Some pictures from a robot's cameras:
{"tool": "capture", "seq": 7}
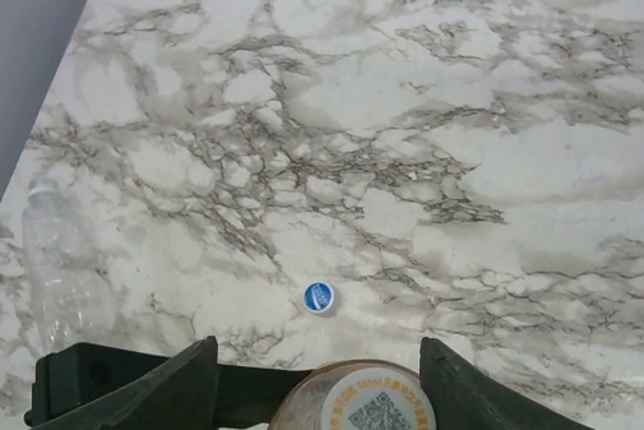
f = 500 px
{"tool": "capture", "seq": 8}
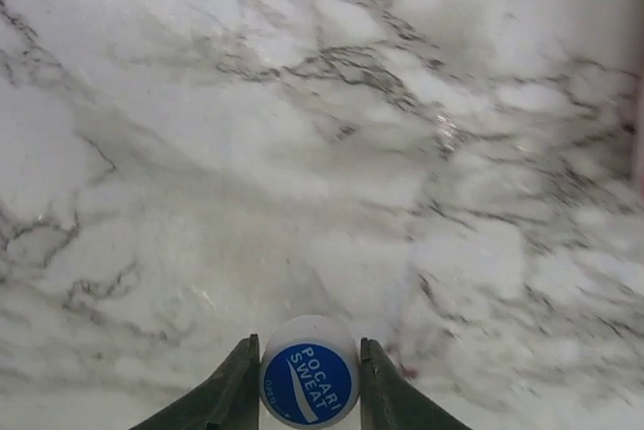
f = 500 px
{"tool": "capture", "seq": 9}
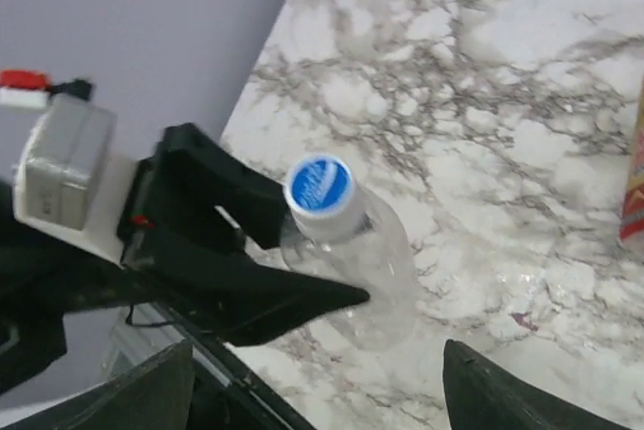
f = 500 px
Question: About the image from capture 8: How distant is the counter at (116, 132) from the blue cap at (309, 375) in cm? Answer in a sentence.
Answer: The real-world distance between the blue cap at (309, 375) and the counter at (116, 132) is approximately 11.2 centimeters.

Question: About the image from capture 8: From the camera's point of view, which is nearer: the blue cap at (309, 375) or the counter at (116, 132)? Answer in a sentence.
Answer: In the depth comparison of the blue cap at (309, 375) and the counter at (116, 132), the closer one is the blue cap.

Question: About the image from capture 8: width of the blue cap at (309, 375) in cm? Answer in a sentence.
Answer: In reality, the blue cap at (309, 375) is 2.6 centimeters wide.

